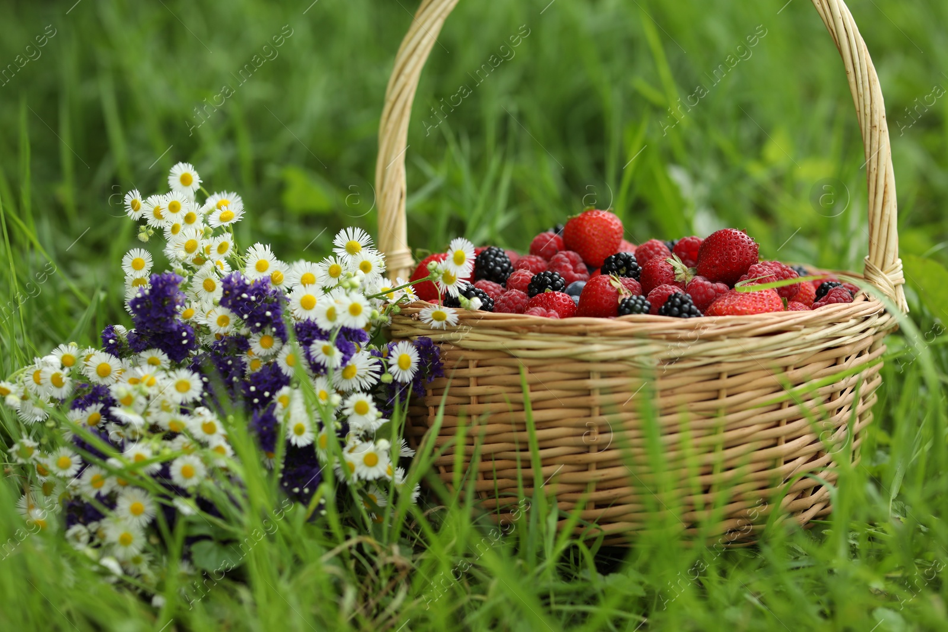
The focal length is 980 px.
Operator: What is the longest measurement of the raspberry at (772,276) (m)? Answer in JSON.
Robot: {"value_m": 0.025}
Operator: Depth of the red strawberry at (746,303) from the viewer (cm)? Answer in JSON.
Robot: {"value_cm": 42.7}
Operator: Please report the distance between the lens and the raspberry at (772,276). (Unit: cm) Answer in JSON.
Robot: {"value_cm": 45.0}
